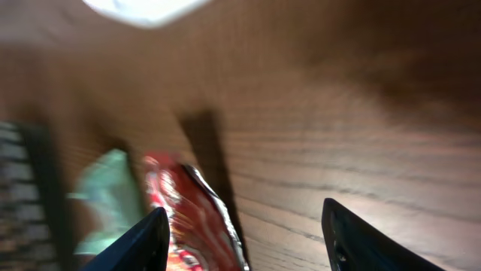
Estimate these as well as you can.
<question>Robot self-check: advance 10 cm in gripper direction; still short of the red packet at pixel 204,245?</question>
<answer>no</answer>
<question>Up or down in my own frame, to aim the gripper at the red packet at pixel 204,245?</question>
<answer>down</answer>
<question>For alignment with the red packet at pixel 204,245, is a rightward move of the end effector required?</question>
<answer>no</answer>
